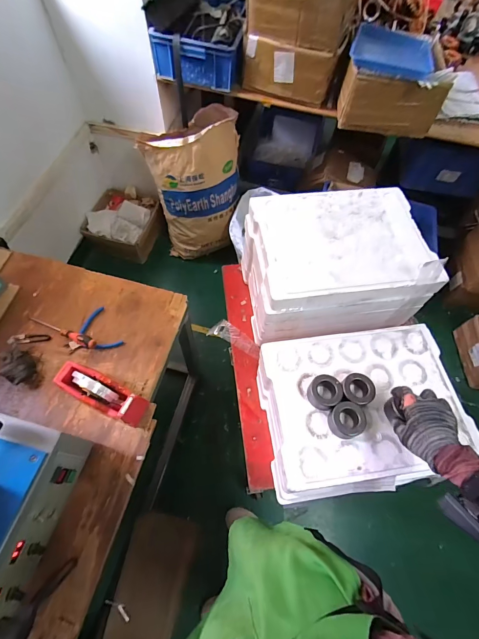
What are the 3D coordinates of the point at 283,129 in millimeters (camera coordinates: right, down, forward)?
(296, -1282, 2195)

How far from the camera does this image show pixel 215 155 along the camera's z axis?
1.321m

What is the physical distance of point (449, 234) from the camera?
170.2cm

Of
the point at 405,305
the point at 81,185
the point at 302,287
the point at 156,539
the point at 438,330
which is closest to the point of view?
the point at 302,287

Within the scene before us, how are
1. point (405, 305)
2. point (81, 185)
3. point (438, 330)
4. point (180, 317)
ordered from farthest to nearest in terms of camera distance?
1. point (438, 330)
2. point (81, 185)
3. point (180, 317)
4. point (405, 305)

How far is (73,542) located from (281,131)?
7.858 feet

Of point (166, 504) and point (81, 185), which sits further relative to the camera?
point (81, 185)

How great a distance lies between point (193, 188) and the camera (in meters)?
1.390

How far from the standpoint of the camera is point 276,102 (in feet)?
3.931

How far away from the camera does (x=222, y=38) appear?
1.072 m

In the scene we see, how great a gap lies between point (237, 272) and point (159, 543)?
1.036m

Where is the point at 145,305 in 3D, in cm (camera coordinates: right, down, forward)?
(-27.1, -4.2, 93.4)

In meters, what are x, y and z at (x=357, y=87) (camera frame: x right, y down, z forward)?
(0.369, -0.723, 1.014)

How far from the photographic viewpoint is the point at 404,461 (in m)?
0.585

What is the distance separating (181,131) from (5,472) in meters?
1.395

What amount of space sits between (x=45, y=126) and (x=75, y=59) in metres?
0.279

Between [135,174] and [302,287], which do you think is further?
[135,174]

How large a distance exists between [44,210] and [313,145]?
65.03 inches

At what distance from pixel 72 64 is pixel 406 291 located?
58.53 inches

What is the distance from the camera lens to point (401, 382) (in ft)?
2.158

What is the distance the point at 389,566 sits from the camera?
1.274 metres

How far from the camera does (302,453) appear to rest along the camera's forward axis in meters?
0.589

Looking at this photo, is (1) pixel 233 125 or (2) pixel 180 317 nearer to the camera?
(2) pixel 180 317
